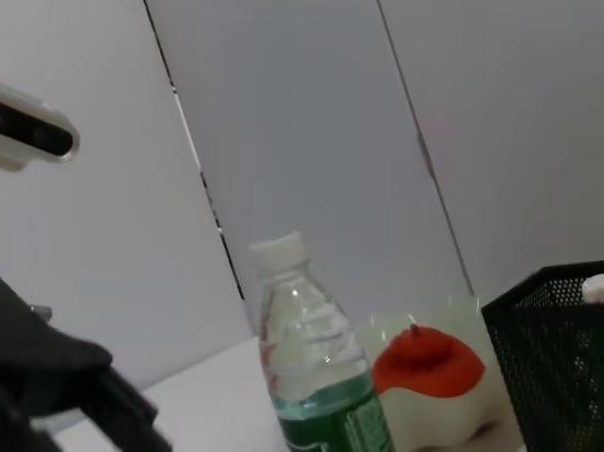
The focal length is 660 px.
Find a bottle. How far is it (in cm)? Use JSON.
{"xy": [315, 365], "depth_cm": 35.7}
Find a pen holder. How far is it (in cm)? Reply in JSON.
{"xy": [555, 354], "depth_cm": 32.8}
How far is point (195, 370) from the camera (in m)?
0.88
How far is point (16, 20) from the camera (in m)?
0.86
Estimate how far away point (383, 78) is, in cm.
65.5
